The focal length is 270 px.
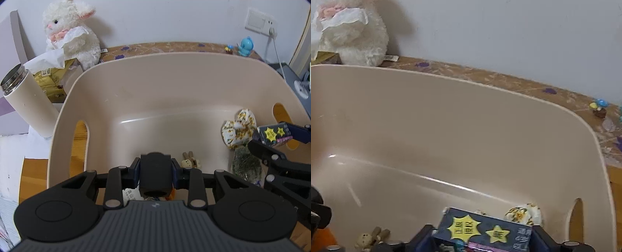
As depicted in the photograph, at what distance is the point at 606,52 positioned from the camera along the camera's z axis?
0.442 m

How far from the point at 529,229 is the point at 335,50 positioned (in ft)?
1.441

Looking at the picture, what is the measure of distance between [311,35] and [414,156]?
0.938 ft

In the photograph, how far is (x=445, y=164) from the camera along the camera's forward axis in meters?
0.274

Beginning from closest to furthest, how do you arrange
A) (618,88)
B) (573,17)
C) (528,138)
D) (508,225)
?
(508,225) < (528,138) < (573,17) < (618,88)

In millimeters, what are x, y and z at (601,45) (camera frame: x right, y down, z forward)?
(238, -155, 440)

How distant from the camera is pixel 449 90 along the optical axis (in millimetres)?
233

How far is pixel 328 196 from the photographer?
0.261 meters

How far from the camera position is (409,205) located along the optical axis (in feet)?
0.851

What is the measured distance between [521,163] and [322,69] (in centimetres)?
21.9

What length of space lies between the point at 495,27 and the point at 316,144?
360mm

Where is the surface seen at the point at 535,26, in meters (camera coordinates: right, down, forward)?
(0.119, -0.182, 0.461)

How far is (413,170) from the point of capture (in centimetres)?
28.8

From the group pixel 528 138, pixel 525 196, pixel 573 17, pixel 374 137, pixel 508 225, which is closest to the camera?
pixel 508 225

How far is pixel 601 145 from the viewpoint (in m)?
0.370

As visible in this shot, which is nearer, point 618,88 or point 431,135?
point 431,135

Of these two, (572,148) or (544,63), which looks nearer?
(572,148)

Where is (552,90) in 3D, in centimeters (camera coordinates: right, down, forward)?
(16.0, -7.0, 49.4)

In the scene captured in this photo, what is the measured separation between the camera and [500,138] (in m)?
0.240

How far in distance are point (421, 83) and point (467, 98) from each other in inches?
1.68

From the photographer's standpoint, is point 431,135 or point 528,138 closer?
point 528,138

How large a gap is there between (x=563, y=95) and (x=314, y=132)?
408 millimetres

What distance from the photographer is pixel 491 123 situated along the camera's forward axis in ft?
0.774
